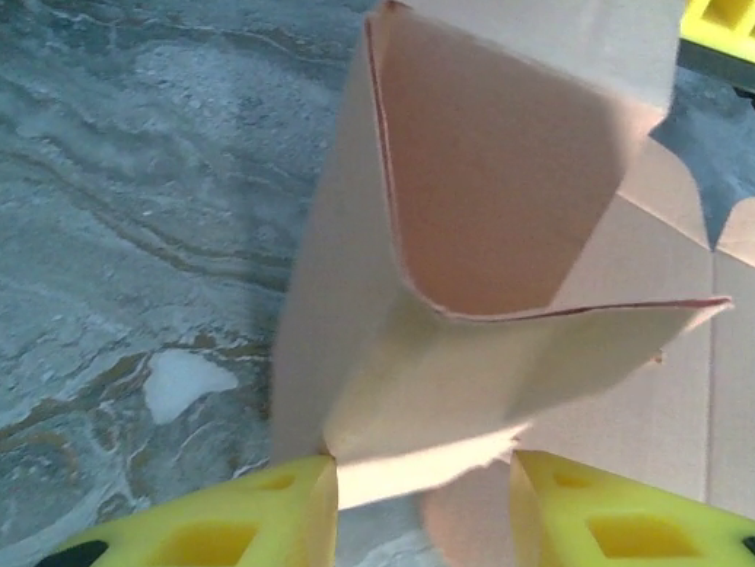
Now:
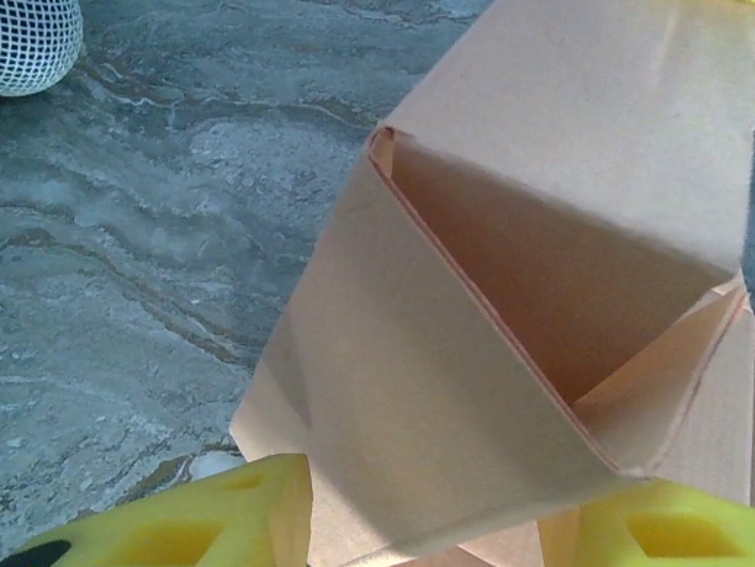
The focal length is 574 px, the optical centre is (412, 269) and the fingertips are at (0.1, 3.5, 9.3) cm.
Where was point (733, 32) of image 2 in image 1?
out of view
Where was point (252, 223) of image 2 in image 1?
[201, 143]
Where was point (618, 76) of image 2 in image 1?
out of view
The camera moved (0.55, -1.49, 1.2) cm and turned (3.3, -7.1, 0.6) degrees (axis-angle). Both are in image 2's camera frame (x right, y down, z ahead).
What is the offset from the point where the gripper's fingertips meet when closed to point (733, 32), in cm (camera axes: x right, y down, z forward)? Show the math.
In image 1: out of view, so can't triangulate
Depth by eye ~ 8.3 cm
Right of the camera = (x - centre x) * depth / focal length = (733 - 412) * 8.3 / 574 = 4.6 cm
Down from the camera = (y - centre y) * depth / focal length = (32 - 269) * 8.3 / 574 = -3.4 cm
From the fingertips = (right, down, depth) - fingertips = (4.6, -3.4, 8.3) - (0.1, 3.5, 9.3) = (4.5, -6.9, -1.0) cm
Between the fingers? no
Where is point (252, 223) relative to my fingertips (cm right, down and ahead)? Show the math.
In image 1: (201, 143)
Lens distortion: small
With the camera's turn undone = (201, 143) rotated by (-3.3, 7.1, -0.6) degrees = (279, 183)
Disparity in y = 183 - 223 = -40 px
Pixels from centre = 183 - 269 = -86 px
Depth = (focal length * move down - pixels from centre * move ahead) / disparity = (574 * (-1.49) - (-86) * 1.2) / (-40) = (-855.26 - (-103.2)) / (-40) = -752.06 / (-40) = 18.8 cm
Right of the camera = (x - centre x) * depth / focal length = (252 - 412) * 18.8 / 574 = -5.2 cm
Down from the camera = (y - centre y) * depth / focal length = (223 - 269) * 18.8 / 574 = -1.5 cm
From the fingertips = (right, down, depth) - fingertips = (-5.2, -1.5, 18.8) - (0.1, 3.5, 9.3) = (-5.3, -5.0, 9.5) cm
Between the fingers? no
